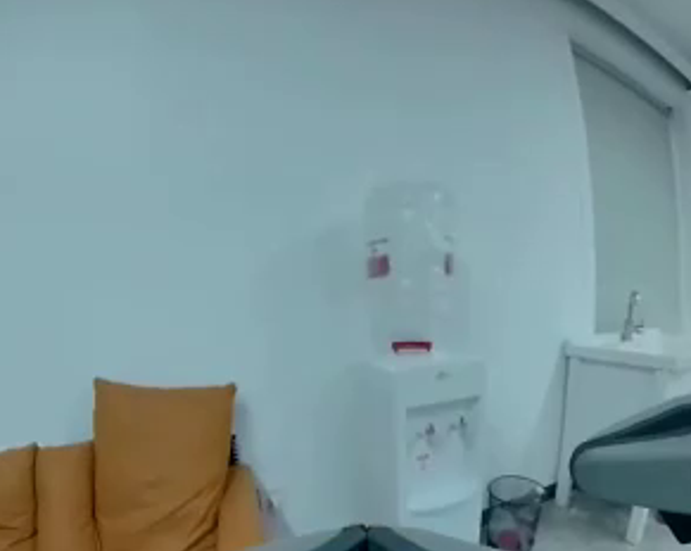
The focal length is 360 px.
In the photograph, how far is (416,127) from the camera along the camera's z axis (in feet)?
4.544

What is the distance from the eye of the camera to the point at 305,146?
1239 mm

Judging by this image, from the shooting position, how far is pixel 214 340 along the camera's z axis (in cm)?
108.5

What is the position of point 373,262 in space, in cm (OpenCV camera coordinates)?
(8.3, -4.0, 105.9)

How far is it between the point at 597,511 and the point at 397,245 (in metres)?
1.699

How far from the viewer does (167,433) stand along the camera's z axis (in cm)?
87.6

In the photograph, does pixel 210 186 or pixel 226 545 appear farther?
pixel 210 186

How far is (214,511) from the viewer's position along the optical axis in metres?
0.790

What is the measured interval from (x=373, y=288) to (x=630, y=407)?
1217mm

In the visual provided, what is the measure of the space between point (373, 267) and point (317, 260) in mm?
237

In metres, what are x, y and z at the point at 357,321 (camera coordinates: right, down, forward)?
(0.041, 0.159, 1.232)

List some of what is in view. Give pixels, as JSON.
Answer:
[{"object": "water dispenser", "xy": [416, 397]}]

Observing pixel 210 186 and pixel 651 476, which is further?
pixel 210 186

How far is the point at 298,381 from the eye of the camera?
1.149 m

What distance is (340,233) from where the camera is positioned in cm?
124.8

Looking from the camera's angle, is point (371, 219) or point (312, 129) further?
point (312, 129)

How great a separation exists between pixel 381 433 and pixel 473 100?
1.410 m

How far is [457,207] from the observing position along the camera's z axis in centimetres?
140.6
